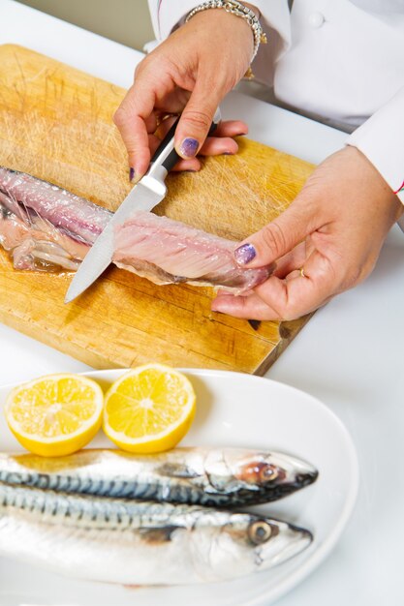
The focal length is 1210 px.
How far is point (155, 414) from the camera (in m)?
0.75
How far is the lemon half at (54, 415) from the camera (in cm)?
74.9
